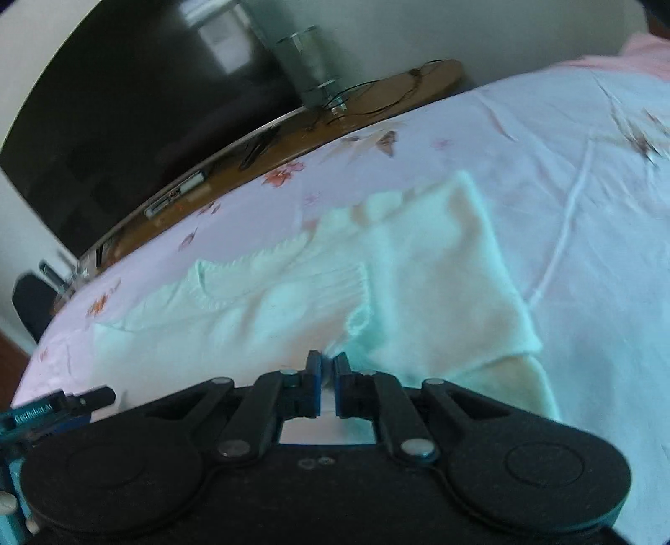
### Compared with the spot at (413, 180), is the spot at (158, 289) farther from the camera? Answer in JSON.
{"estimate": true}

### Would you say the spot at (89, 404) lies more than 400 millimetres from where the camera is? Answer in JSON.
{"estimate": false}

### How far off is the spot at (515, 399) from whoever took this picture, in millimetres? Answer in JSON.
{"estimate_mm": 108}

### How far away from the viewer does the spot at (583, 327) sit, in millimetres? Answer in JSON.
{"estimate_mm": 121}

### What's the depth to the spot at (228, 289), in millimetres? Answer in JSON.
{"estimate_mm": 283}

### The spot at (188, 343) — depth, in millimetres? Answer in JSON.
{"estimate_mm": 249}

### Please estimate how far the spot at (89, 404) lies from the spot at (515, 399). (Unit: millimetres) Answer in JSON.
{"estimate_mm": 278}

